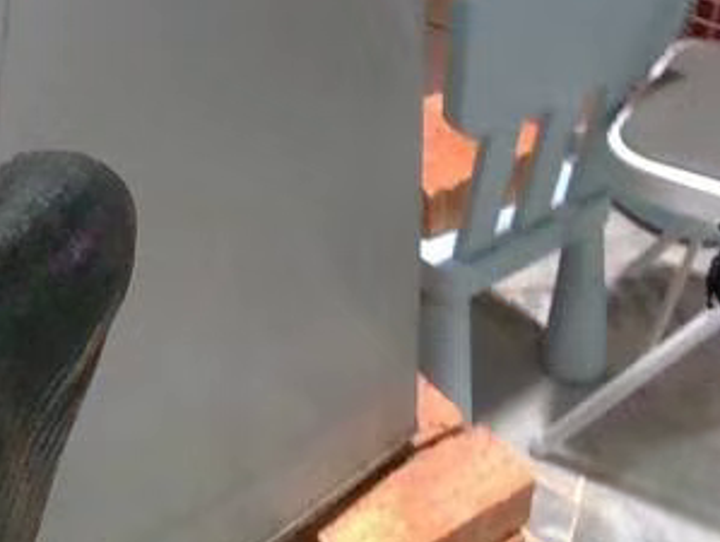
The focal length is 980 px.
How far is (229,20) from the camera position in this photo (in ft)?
1.715

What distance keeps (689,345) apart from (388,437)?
316 millimetres

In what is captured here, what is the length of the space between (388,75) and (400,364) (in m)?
0.265

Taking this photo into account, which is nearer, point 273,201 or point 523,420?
point 273,201

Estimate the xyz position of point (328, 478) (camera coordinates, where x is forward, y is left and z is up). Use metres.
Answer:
(0.793, 0.026, -0.164)

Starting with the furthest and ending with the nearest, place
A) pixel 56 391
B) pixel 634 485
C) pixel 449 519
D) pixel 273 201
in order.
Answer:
1. pixel 634 485
2. pixel 449 519
3. pixel 273 201
4. pixel 56 391

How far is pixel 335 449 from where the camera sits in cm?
78.7

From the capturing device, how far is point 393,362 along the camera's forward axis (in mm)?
797

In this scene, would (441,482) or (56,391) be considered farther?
(441,482)

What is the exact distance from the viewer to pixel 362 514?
82.7cm

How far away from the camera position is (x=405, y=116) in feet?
2.216

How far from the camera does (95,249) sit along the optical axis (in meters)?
0.086

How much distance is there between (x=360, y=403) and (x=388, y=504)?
0.106 meters

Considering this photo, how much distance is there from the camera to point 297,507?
77.9 cm

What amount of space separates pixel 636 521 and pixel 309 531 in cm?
39.3

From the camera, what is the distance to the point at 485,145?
34.69 inches

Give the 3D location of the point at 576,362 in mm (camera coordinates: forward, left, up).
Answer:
(1161, -254, -106)

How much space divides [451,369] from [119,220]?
0.933 meters

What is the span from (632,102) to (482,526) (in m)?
0.443

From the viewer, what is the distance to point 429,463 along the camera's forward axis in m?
0.870

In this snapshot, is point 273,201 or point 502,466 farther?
point 502,466

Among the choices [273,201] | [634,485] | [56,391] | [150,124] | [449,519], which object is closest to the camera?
[56,391]

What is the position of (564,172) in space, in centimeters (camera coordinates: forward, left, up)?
(102.8, -21.6, 10.5)
